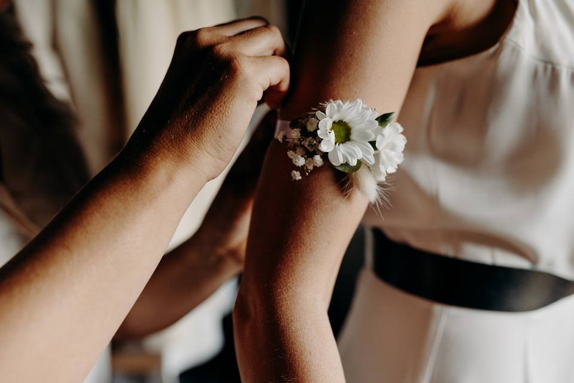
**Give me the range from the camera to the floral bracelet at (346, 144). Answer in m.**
0.460 m.

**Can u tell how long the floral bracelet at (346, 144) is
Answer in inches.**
It comes to about 3.9 in.

